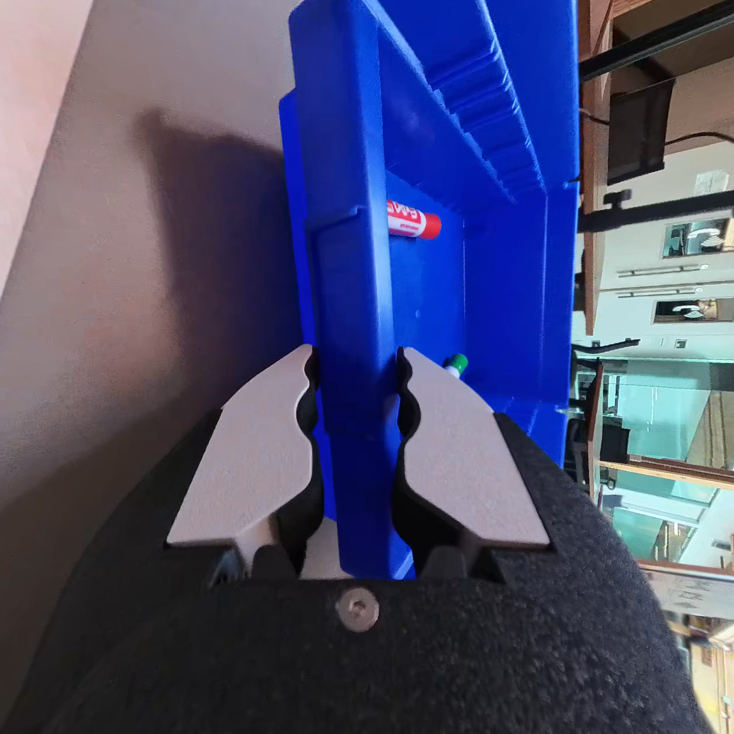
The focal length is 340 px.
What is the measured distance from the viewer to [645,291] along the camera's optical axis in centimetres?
456.7

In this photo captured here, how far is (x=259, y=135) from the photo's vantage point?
15.8 centimetres

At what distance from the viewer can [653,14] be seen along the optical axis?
9.012 ft

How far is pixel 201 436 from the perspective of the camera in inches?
3.30

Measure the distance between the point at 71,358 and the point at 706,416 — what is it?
22.114 ft

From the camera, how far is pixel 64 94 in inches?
4.02

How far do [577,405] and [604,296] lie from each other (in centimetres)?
277.9

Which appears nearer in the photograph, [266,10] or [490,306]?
[266,10]

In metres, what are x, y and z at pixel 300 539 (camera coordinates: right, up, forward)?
(-0.015, -0.039, 0.075)

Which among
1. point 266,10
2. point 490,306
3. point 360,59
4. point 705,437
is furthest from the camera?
point 705,437

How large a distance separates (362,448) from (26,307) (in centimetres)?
11.4

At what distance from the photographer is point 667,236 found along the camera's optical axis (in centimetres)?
405.0

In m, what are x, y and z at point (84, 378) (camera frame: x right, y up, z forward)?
(-0.094, -0.004, 0.109)

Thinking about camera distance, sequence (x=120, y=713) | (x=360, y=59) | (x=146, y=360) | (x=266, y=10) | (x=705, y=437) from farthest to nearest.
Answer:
(x=705, y=437)
(x=266, y=10)
(x=146, y=360)
(x=360, y=59)
(x=120, y=713)

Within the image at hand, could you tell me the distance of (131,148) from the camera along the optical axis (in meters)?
0.117

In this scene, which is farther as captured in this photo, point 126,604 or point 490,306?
point 490,306

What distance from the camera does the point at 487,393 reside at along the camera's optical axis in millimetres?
374

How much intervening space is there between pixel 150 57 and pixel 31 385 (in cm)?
12.0

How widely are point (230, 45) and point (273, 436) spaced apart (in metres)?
0.170

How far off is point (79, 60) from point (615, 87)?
16.870ft

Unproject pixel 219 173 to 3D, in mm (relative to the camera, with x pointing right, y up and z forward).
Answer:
(-63, 82, 144)

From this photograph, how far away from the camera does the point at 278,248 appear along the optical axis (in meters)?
0.171
